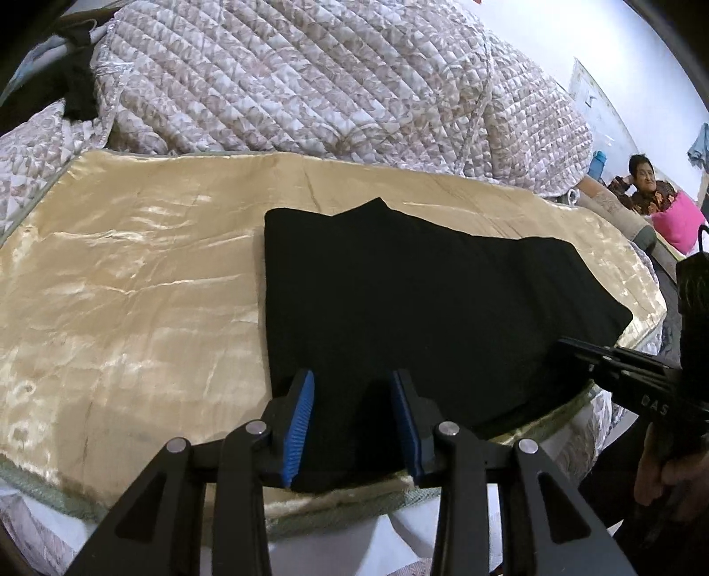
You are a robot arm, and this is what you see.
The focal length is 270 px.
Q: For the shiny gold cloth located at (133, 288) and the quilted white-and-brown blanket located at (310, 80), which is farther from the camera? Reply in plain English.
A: As for the shiny gold cloth located at (133, 288) and the quilted white-and-brown blanket located at (310, 80), the farther away is the quilted white-and-brown blanket.
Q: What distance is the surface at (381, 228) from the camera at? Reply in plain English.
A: The depth of the surface at (381, 228) is 22.8 centimeters.
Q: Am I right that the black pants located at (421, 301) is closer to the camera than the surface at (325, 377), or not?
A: No.
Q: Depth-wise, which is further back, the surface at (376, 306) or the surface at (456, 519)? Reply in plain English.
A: For the surface at (376, 306) versus the surface at (456, 519), the deeper object is the surface at (376, 306).
